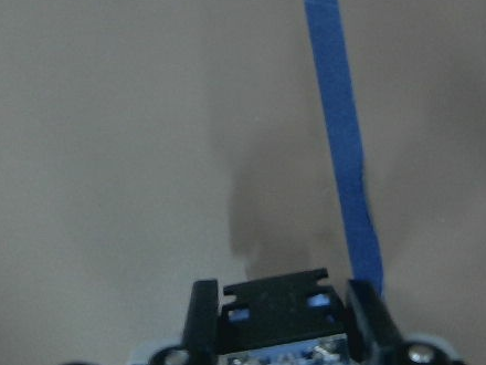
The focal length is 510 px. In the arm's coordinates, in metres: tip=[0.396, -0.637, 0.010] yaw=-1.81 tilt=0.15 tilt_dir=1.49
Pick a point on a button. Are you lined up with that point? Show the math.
Button: at (283, 363)
Going straight down, the gripper lands at: (282, 311)
Error right in the picture: about 0.001 m
Error up in the picture: about -0.002 m
Picture right, in the arm's axes = (cos(yaw), sin(yaw)) = (cos(-1.81), sin(-1.81)) = (-0.237, -0.972)
Picture up, in the arm's axes = (-sin(yaw), cos(yaw)) = (0.972, -0.237)
Move = error right * picture right + error up * picture up = 0.001 * (-0.237, -0.972) + (-0.002) * (0.972, -0.237) = (-0.002, 0.000) m
New position = tip + move = (0.396, -0.637) + (-0.002, 0.000) = (0.394, -0.637) m
Length of the move = sqrt((-0.002)^2 + 0.000^2) = 0.002 m
Lined up (within 0.02 m)? 0.002 < 0.02, so yes
